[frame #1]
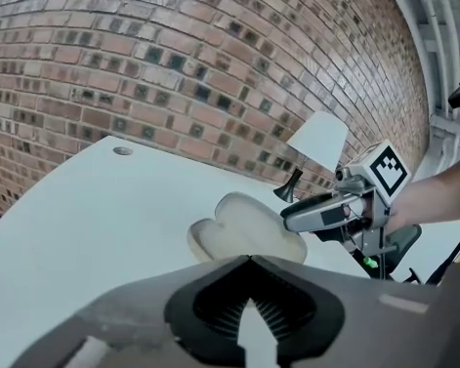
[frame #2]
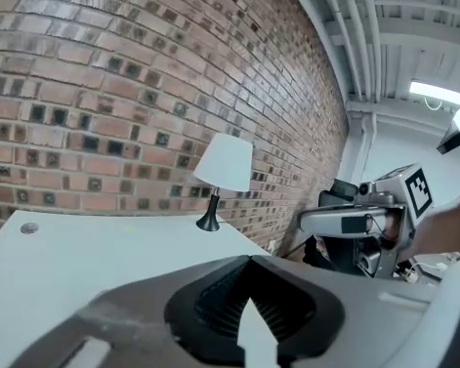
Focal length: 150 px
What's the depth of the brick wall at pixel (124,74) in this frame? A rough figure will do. I'd say 34 cm.
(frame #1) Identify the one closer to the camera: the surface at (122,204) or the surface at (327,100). The surface at (122,204) is nearer the lens.
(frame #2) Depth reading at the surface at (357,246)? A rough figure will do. About 16 cm.
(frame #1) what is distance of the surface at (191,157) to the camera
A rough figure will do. It's roughly 54 cm from the lens.
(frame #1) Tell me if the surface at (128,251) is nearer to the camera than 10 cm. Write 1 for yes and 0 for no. 0
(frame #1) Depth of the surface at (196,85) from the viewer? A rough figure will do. That's 41 cm.
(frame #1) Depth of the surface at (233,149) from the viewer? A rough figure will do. It's about 56 cm away.
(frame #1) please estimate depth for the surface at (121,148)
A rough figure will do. 39 cm, roughly.
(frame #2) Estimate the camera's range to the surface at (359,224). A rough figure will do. 13 cm.
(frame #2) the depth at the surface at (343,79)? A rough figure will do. It's about 144 cm away.
